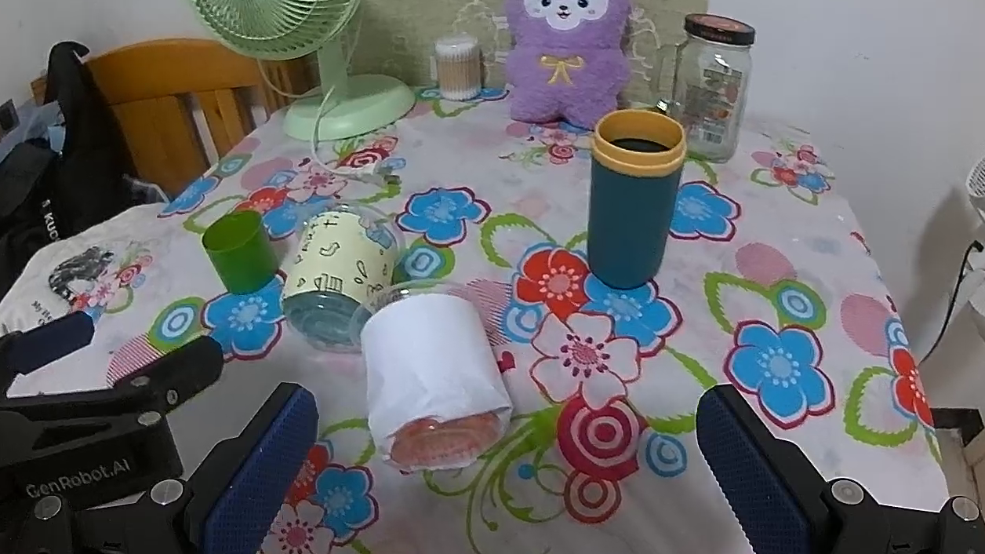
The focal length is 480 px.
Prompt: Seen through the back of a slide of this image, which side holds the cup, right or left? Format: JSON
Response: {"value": "left"}

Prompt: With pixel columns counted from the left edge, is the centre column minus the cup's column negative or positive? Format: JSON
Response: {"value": "negative"}

